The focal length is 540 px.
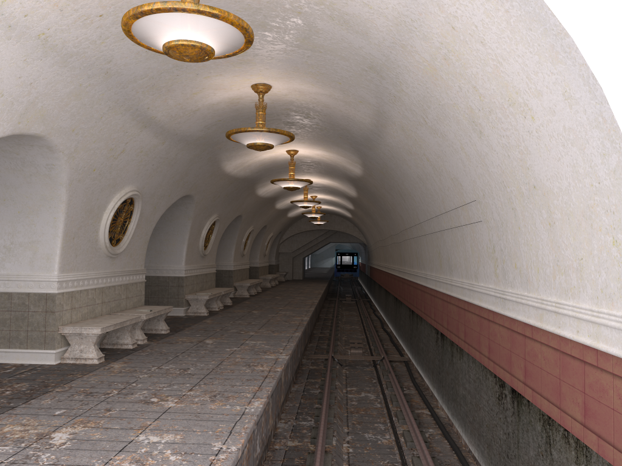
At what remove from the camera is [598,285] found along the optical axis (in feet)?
11.3

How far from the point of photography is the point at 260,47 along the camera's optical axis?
640 centimetres

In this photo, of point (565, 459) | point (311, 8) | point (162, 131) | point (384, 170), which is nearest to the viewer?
point (565, 459)

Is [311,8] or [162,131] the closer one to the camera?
[311,8]

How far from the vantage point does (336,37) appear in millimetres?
5568

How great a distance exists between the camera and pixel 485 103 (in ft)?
14.4

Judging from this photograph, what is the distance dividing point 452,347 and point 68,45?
6.75 meters

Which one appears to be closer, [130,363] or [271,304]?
[130,363]

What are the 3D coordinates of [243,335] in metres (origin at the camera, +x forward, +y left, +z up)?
(10.21, 1.28, -1.95)

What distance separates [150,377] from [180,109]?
388cm

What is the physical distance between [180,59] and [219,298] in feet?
37.9

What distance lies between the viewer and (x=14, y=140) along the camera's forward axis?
6293 millimetres

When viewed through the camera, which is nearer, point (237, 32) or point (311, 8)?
point (237, 32)

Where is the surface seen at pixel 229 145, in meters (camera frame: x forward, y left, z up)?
(10.94, 1.65, 1.78)

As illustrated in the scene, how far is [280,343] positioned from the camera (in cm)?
937

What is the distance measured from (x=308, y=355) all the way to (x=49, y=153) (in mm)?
8820

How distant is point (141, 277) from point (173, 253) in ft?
9.70

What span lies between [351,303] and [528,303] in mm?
26215

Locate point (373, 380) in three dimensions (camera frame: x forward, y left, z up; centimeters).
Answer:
(1168, -135, -320)

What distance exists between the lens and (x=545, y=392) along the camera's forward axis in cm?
436

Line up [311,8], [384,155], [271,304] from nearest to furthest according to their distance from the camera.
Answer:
[311,8] → [384,155] → [271,304]

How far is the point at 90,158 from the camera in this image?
7.29 metres

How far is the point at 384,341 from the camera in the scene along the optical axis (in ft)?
53.0
